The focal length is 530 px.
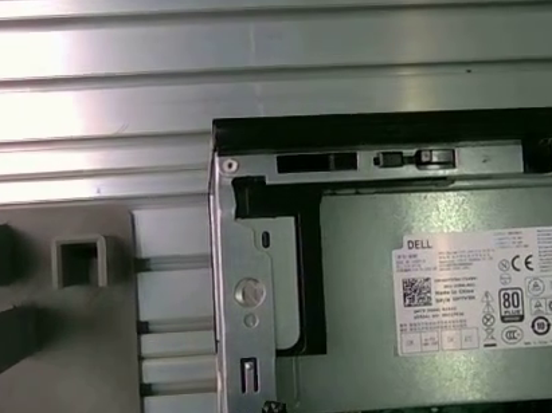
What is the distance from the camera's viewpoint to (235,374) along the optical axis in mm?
168

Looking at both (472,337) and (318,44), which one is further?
(318,44)

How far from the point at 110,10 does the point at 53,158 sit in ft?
0.34

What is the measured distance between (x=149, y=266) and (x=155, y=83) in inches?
4.63

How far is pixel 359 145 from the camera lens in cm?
18.0

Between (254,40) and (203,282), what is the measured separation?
16.0 cm

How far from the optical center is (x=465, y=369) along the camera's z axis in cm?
19.2

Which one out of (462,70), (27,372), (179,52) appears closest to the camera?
(27,372)

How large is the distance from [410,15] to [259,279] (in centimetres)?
26.4

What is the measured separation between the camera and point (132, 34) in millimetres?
341

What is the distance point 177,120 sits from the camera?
0.34 m

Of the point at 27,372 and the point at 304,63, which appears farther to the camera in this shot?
the point at 304,63

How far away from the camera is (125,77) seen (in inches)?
13.31

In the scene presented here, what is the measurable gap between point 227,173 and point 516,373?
4.91 inches

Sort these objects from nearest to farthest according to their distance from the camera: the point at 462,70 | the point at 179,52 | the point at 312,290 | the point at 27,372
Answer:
the point at 312,290 < the point at 27,372 < the point at 179,52 < the point at 462,70

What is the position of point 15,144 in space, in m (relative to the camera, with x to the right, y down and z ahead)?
(-0.166, -0.040, 0.326)

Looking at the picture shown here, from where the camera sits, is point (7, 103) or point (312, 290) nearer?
point (312, 290)

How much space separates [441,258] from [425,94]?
19.9 centimetres

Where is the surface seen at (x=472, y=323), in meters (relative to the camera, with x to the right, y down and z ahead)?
(0.069, 0.042, 0.193)

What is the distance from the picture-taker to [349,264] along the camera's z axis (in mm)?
188

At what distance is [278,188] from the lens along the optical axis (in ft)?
0.58

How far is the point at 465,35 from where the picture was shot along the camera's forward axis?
37.1 cm

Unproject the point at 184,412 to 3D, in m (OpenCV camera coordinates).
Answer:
(-0.058, 0.131, 0.327)
